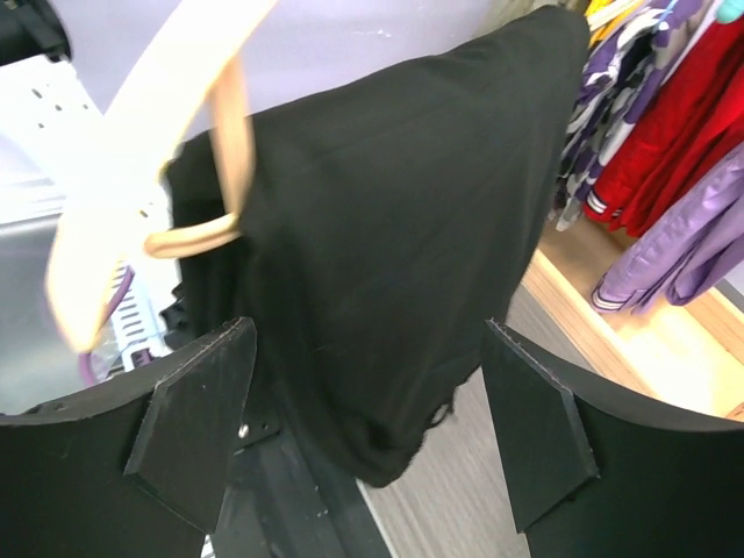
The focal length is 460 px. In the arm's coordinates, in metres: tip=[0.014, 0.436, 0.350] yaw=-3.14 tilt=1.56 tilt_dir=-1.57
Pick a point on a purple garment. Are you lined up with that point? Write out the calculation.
Purple garment: at (693, 247)
Spot straight below the gripper: (300, 530)
Offset right in the image ~ 0.351 m
Offset up in the image ~ 0.229 m
Image right, in the arm's axes = (cos(yaw), sin(yaw)) = (cos(-3.14), sin(-3.14)) = (-1.000, -0.002)
Image up, in the arm's axes = (-sin(yaw), cos(yaw)) = (0.002, -1.000)
Move = offset right * image right + offset up * image up = 0.351 * (-1.000, -0.002) + 0.229 * (0.002, -1.000) = (-0.351, -0.230) m
Goal = tip + move = (0.014, 0.436) + (-0.351, -0.230) = (-0.337, 0.206) m
Distance to move = sqrt((-0.351)**2 + (-0.230)**2) = 0.420 m
Lined up (within 0.02 m)? 0.420 >= 0.02, so no
